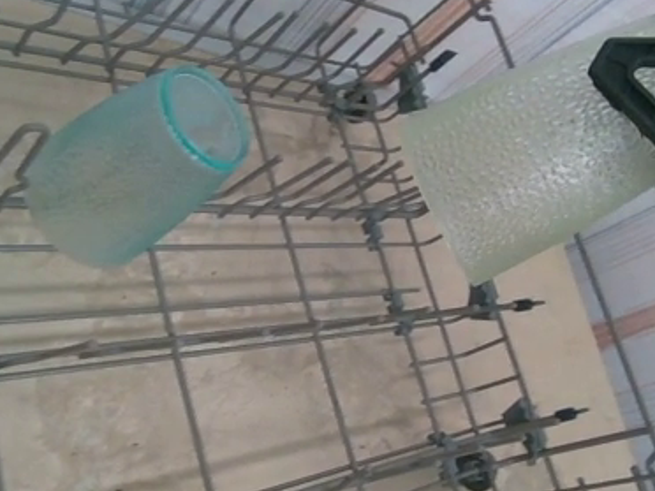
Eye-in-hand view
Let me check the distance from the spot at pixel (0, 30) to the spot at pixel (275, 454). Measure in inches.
Roughly 13.0 inches
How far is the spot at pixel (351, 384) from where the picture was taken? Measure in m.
Roughly 0.510 metres
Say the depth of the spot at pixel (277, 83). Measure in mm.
Roughly 605 millimetres
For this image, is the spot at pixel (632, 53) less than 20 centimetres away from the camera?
No
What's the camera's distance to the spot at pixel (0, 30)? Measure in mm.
Roughly 448 millimetres
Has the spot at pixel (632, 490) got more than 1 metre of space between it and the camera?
No
